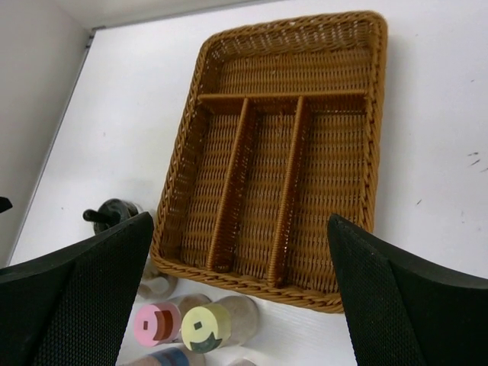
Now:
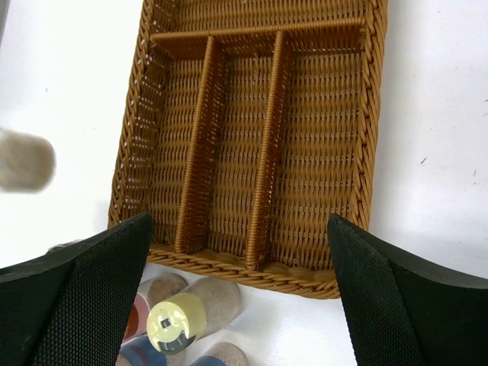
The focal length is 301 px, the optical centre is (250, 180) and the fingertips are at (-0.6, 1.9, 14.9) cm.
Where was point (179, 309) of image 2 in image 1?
[210, 313]
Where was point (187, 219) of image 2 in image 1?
[218, 242]
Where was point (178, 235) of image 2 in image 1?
[210, 255]
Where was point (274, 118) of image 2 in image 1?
[295, 163]
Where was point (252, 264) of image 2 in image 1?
[272, 281]
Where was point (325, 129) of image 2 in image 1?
[336, 173]
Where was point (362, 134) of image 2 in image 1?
[365, 177]
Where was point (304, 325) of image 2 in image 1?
[314, 346]
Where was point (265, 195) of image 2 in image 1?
[285, 225]
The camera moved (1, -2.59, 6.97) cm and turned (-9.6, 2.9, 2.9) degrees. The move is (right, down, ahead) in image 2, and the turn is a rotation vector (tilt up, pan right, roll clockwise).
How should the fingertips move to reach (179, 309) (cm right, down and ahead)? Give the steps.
Same point in image 1: (210, 313)
Lens distortion: small
Corrected for the turn = (210, 313) rotated by (9.6, -2.9, -2.9) degrees = (202, 259)
Parallax in y = 259 − 309 = -50 px
Pixels from centre = 259 − 180 = 79 px
Depth = (focal length × move down − pixels from centre × move ahead) / parallax = (301 × (-2.59) − 79 × 6.97) / (-50) = (-779.59 − 550.63) / (-50) = -1330.22 / (-50) = 26.6 cm
Right of the camera ≈ -6.4 cm
Down from the camera ≈ 11.5 cm
From the fingertips = (right, down, depth) − fingertips = (-6.4, 11.5, 26.6) − (-0.6, 1.9, 14.9) = (-5.8, 9.6, 11.7) cm
Is that point where the fingertips would close? no
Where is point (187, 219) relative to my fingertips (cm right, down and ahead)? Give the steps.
Same point in image 1: (218, 242)
Lens distortion: small
Corrected for the turn = (218, 242) rotated by (9.6, -2.9, -2.9) degrees = (205, 193)
Parallax in y = 193 − 219 = -26 px
Pixels from centre = 193 − 180 = 13 px
Depth = (focal length × move down − pixels from centre × move ahead) / parallax = (301 × (-2.59) − 13 × 6.97) / (-26) = (-779.59 − 90.61) / (-26) = -870.2 / (-26) = 33.5 cm
Right of the camera = (x − centre x) × depth / focal length = (187 − 250) × 33.5 / 301 = -7.0 cm
Down from the camera = (y − centre y) × depth / focal length = (219 − 180) × 33.5 / 301 = 4.3 cm
From the fingertips = (right, down, depth) − fingertips = (-7.0, 4.3, 33.5) − (-0.6, 1.9, 14.9) = (-6.4, 2.4, 18.6) cm
Is that point where the fingertips would close? no
